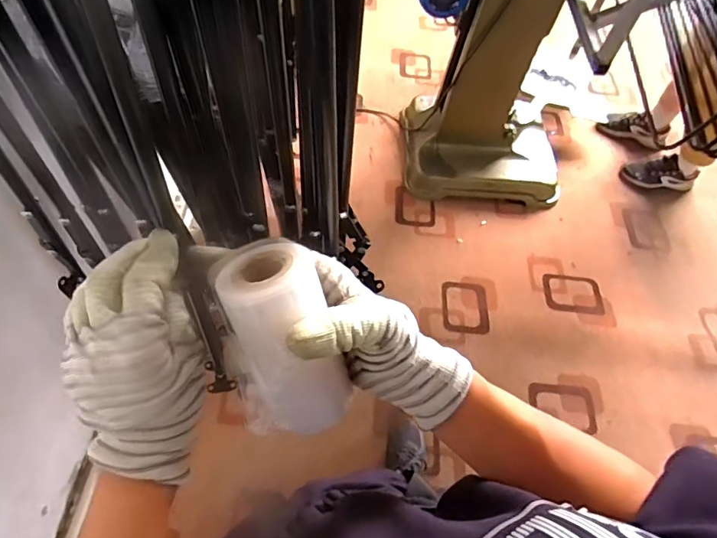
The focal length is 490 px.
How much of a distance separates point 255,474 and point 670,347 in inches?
48.51

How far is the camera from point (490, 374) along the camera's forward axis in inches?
56.80

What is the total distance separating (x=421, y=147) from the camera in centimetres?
171.8

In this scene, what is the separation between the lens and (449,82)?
1.585m

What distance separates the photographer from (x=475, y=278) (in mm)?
1578

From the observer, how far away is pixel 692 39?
1.220 metres

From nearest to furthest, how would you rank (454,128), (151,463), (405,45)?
(151,463) → (454,128) → (405,45)

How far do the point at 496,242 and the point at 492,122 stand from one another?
1.285 feet

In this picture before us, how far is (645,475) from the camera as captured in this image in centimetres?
31.4

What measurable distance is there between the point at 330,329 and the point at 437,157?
156.0cm

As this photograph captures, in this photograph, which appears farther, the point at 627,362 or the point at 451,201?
the point at 451,201

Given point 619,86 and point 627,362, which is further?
point 619,86

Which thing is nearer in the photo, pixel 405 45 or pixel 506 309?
pixel 506 309

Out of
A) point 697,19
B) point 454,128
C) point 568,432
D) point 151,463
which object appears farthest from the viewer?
point 454,128

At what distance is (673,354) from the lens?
147.9 cm

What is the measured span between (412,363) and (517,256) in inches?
56.84

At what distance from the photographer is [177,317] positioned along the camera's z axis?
0.900ft

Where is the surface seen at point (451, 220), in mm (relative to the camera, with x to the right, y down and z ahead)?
(311, -166, 1670)

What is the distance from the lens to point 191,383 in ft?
0.893

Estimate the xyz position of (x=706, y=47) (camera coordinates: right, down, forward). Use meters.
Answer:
(0.810, -0.518, 1.200)

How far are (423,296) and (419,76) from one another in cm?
103.6

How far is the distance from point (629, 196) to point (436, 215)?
27.13 inches

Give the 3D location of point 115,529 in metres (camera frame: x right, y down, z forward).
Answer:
(-0.131, 0.141, 0.255)
